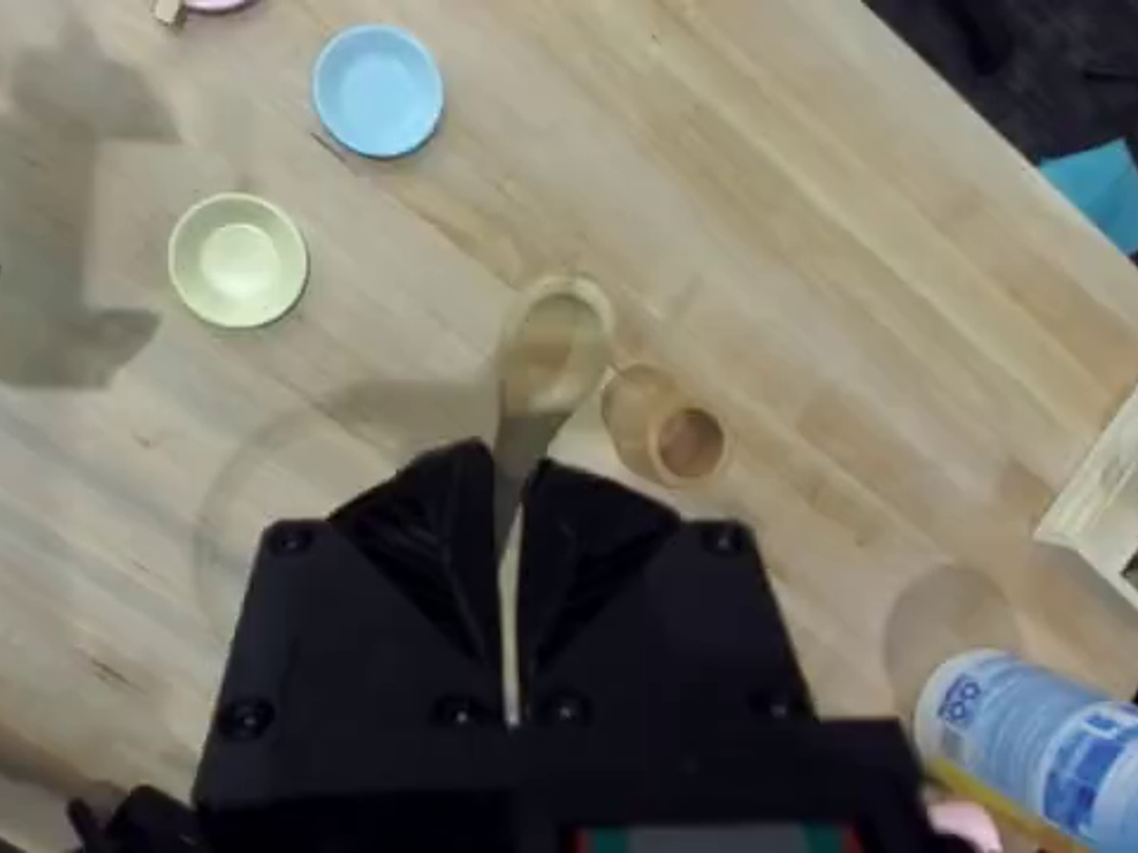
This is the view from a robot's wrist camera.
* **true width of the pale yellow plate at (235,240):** 3.1 inches
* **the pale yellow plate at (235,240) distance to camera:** 20.5 inches
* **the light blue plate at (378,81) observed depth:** 21.1 inches
